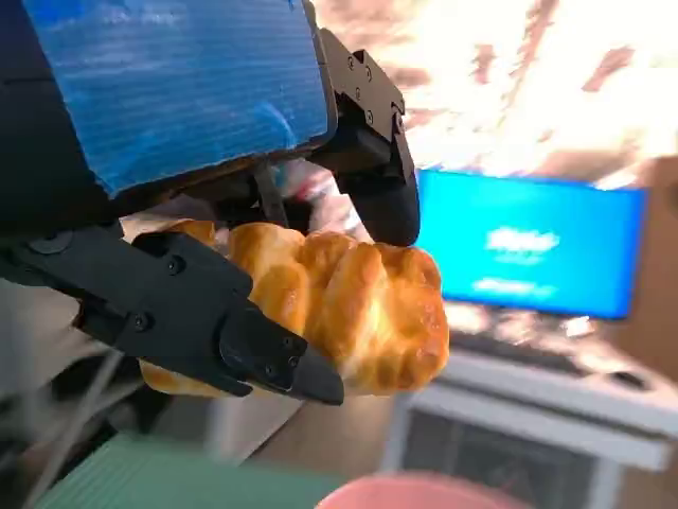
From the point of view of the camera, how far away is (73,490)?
1.217ft

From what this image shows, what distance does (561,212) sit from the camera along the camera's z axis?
1340 millimetres

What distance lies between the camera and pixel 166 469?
1.397 ft

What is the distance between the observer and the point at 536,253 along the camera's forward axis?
135.4cm

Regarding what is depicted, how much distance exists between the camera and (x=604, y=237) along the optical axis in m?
1.337

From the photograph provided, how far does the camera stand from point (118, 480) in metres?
0.391
